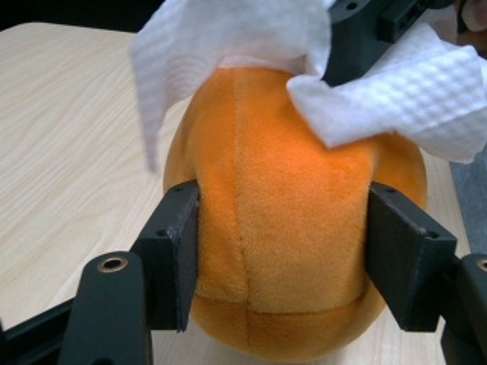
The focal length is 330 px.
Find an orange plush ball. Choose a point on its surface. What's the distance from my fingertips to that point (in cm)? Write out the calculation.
Where the fingertips would meet: pixel (279, 204), depth ≈ 11.4 cm
Orange plush ball: pixel (288, 300), depth ≈ 8.5 cm
Ahead = object depth − fingertip depth = 8.5 − 11.4 = -2.9 cm
Right of the fingertips ≈ 0.0 cm
Down from the fingertips ≈ 2.3 cm
Distance = √(ahead² + right² + down²) = √((-2.9)² + 0.0² + 2.3²) = 3.7 cm
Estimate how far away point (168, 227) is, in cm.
7.2
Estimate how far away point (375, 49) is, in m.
0.108
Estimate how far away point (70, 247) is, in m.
0.206
